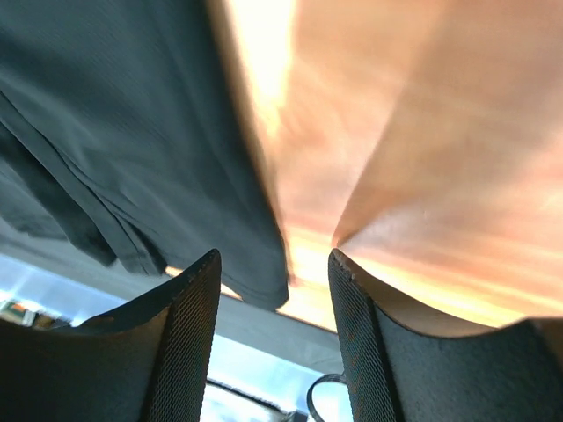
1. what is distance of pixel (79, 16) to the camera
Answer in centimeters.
approximately 9.1 cm
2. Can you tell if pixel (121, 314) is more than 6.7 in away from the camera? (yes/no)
no
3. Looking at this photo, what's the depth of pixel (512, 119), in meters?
approximately 0.078 m
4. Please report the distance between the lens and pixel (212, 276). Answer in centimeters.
approximately 12.5 cm
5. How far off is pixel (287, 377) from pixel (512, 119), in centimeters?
approximately 40.2 cm
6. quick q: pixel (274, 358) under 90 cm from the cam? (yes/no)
yes
